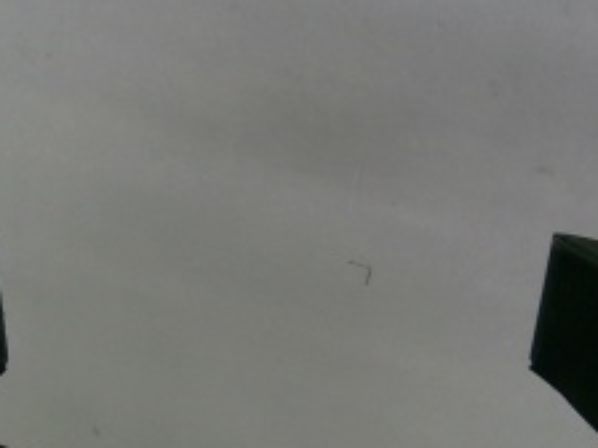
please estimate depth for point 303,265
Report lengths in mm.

Around 173mm.

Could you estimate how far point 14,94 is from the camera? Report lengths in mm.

Its depth is about 171mm.

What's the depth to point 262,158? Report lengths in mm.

168mm, roughly.

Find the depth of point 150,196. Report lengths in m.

Around 0.17m.

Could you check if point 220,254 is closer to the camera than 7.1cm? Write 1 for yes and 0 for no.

0

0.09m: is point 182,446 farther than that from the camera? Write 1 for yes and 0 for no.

1

